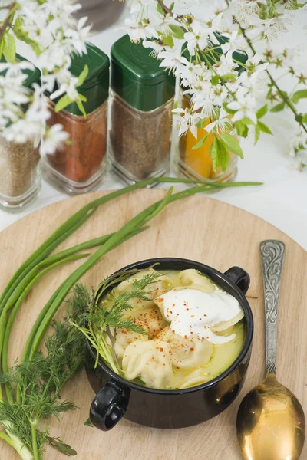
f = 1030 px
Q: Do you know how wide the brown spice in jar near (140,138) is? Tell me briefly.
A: It measures about 5.0 cm.
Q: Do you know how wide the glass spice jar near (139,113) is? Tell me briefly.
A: It measures about 4.8 cm.
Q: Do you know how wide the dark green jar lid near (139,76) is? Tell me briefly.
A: It measures about 4.1 cm.
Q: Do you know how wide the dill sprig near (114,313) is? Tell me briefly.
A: It measures about 4.3 cm.
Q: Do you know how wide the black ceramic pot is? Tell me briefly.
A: It measures about 13.6 cm.
